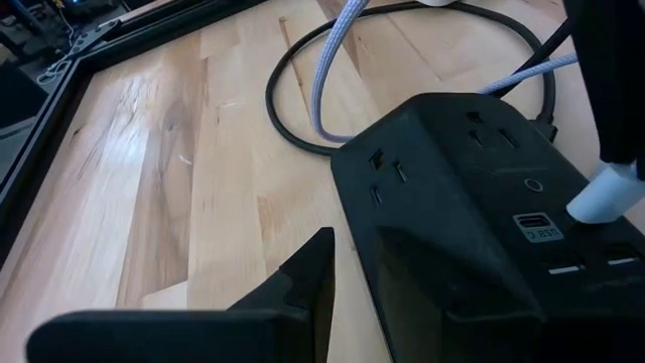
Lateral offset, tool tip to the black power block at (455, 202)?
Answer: 27 mm right
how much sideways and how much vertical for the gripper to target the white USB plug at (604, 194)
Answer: 61 mm right; 25 mm up
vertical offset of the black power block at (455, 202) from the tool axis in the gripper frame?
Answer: 19 mm up
